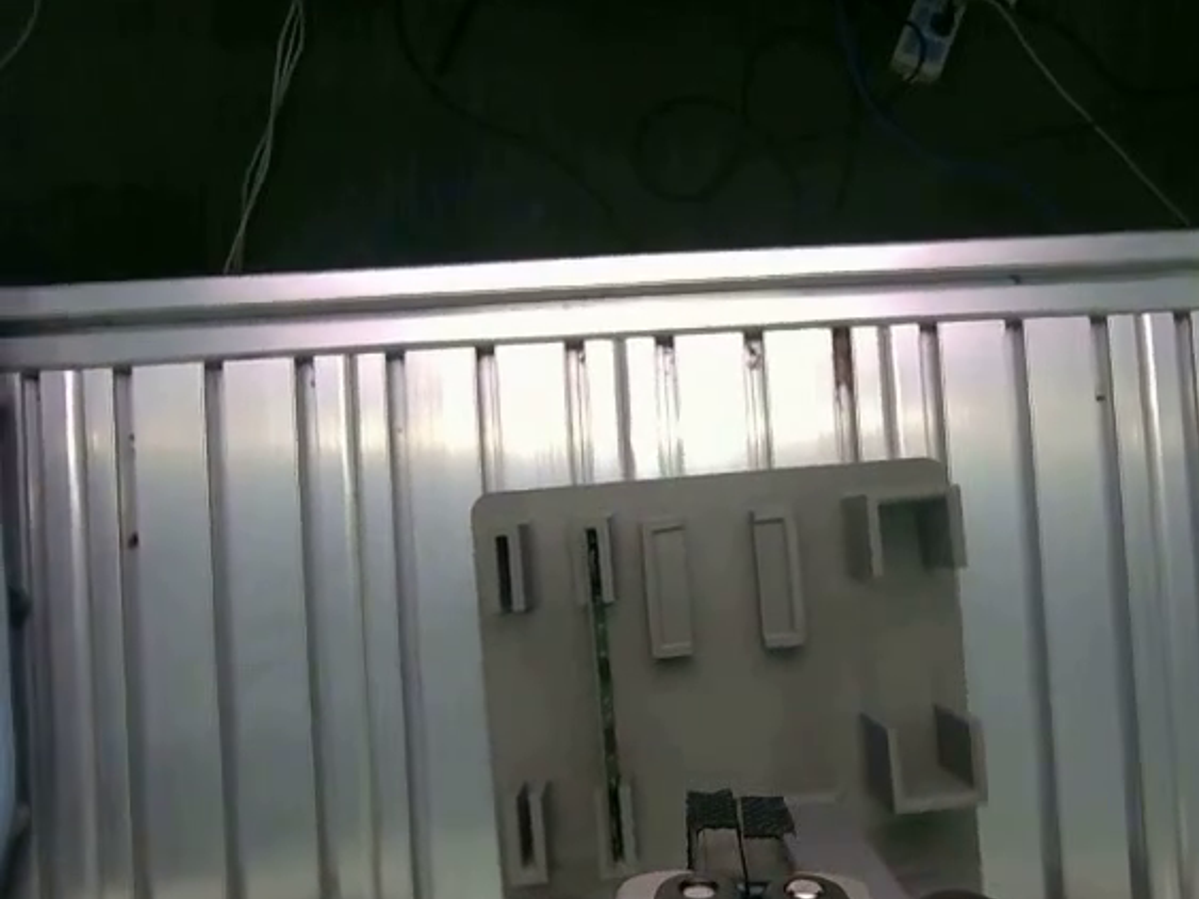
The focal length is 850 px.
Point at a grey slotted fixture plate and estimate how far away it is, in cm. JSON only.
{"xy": [782, 606], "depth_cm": 35.7}
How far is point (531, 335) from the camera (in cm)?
37.5
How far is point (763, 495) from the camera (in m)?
0.366
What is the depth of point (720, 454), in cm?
37.5
